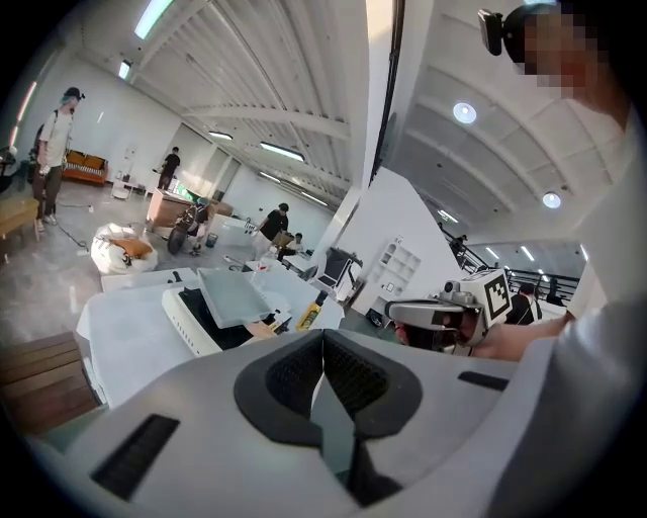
Q: I want to know how far the stove located at (x=189, y=315) is from the camera. Measure in feet. Tell me briefly.
A: 1 foot from the camera.
Q: I want to know how far the point at (x=241, y=241) is from the camera. Measure in feet. Tell me briefly.
A: 13 feet from the camera.
Q: I want to know how far the point at (x=238, y=201) is from the camera. Measure in feet. Tell me briefly.
A: 19 feet from the camera.
Q: I want to know how far the point at (x=347, y=306) is from the camera. Measure in feet. Tell me briefly.
A: 11 feet from the camera.
Q: I want to know how far the point at (x=360, y=167) is from the camera. Measure in feet. Tell me briefly.
A: 7 feet from the camera.
